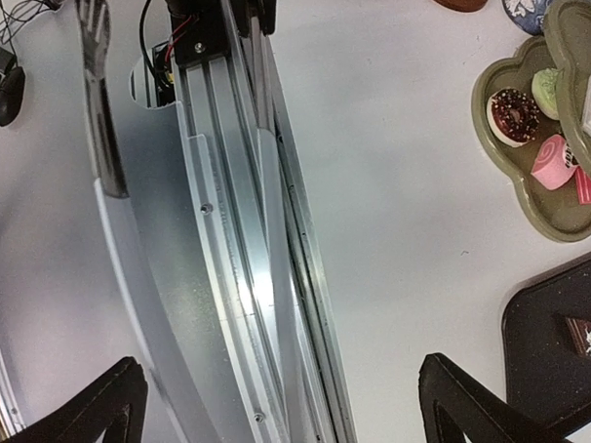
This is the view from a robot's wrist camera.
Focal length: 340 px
[request] If the chocolate doughnut at [514, 114] is the target, which direction of camera turn would correct the aim, left or right?
[reply] right
[request] Measuring sideways from the pink swirl roll at [555, 160], which edge of the frame, right or left, could a ruler reach only in the longest distance?
[reply] left
[request] Say someone nudges the pink swirl roll at [555, 160] straight away from the middle of the picture. Would it slide left or right?
[reply] right
